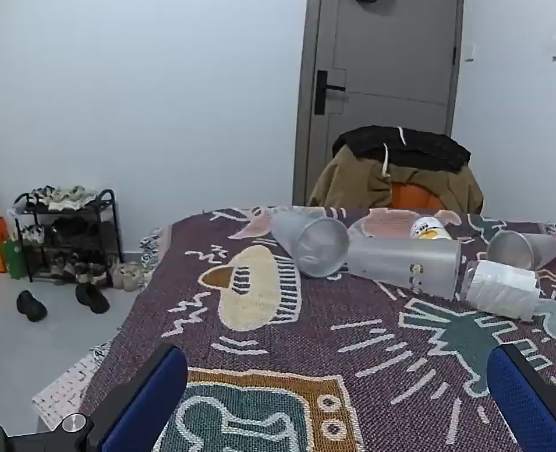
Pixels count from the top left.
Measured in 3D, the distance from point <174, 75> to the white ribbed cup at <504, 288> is 179 cm.
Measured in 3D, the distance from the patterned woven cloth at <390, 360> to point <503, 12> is 173 cm.
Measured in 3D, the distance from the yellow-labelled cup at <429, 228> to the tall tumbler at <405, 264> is 13 cm.
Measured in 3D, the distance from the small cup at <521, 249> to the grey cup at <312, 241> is 32 cm.
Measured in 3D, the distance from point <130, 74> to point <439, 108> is 171 cm.
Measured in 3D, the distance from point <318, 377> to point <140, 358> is 18 cm.
